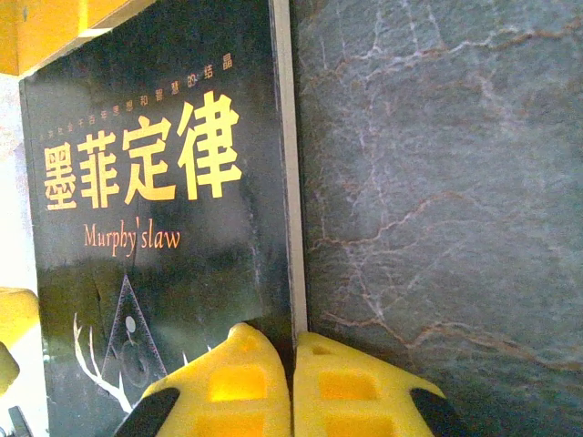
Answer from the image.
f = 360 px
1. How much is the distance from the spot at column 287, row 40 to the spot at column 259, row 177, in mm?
~34 mm
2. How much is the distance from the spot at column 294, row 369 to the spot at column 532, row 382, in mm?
~42 mm
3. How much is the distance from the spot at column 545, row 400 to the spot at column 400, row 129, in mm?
~55 mm
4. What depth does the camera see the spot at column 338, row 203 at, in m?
~0.085 m
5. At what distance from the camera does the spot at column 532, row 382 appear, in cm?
~6.1 cm
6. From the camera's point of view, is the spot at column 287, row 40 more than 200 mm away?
no
